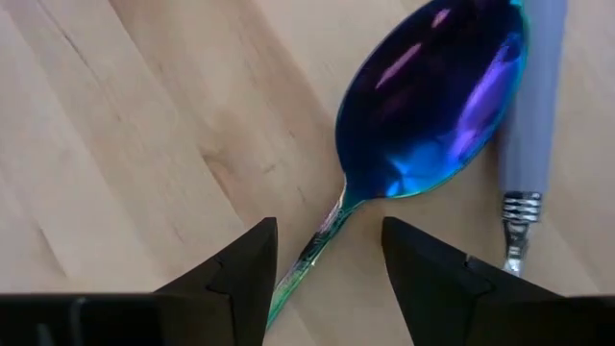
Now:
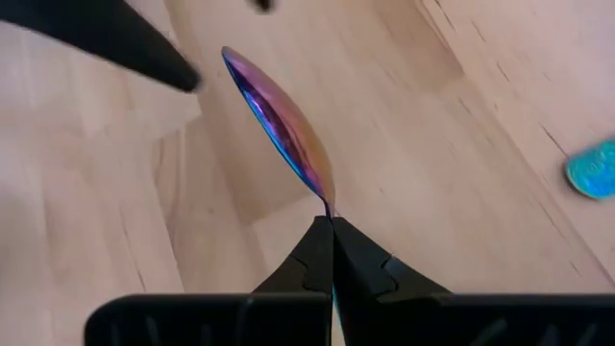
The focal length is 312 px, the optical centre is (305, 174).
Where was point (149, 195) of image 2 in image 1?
out of view
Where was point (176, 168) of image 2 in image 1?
out of view
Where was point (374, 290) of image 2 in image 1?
on the gripper
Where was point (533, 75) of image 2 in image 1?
out of view
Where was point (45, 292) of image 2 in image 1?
out of view
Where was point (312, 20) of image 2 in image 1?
out of view
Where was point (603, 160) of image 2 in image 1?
out of view
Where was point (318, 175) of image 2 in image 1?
moved
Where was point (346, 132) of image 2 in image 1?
out of view
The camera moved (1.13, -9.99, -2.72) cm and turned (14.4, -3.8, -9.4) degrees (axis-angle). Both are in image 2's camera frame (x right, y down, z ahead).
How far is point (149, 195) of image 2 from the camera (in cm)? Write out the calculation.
In image 1: out of view, so can't triangulate
Estimated depth ~ 19.5 cm
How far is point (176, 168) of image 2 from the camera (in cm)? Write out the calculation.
In image 1: out of view, so can't triangulate
Estimated depth ~ 19.4 cm
